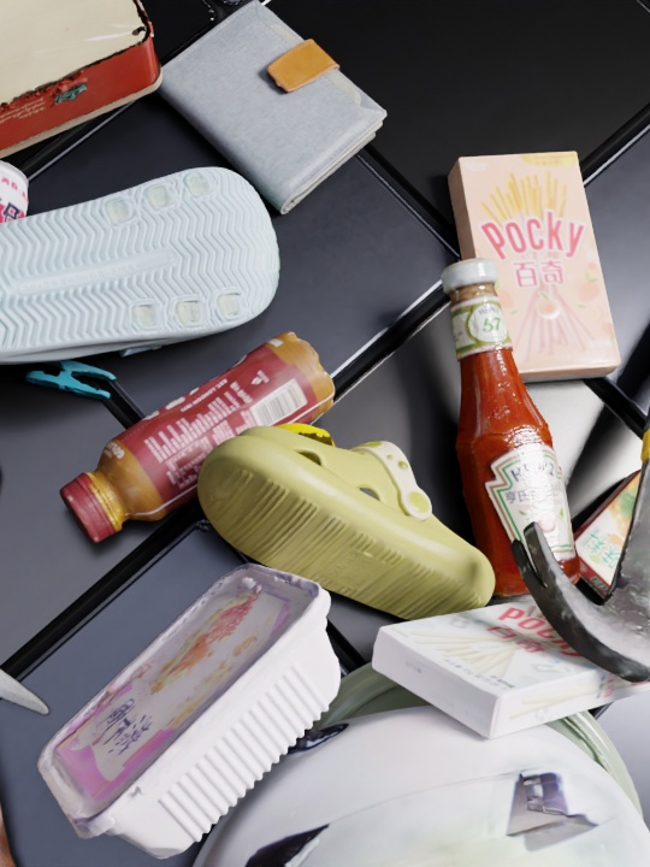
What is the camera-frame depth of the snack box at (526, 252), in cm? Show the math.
Edges: (508, 154), (556, 379)
Real size across the line of sight ~ 15.4 cm
Apparent size = sqrt((556 - 508)**2 + (379 - 154)**2) = 230 px
Focal length ~ 1100 px
Depth = focal length * real size / apparent size = 1100 * 15.4 / 230 = 73.7 cm
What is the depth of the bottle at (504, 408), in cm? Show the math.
Edges: (446, 268), (527, 591)
Real size across the line of sight ~ 20.4 cm
Apparent size = sqrt((527 - 446)**2 + (591 - 268)**2) = 333 px
Depth = focal length * real size / apparent size = 1100 * 20.4 / 333 = 67.4 cm
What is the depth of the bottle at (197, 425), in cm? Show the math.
Edges: (74, 515), (320, 359)
Real size across the line of sight ~ 17.8 cm
Apparent size = sqrt((320 - 74)**2 + (515 - 359)**2) = 291 px
Depth = focal length * real size / apparent size = 1100 * 17.8 / 291 = 67.3 cm
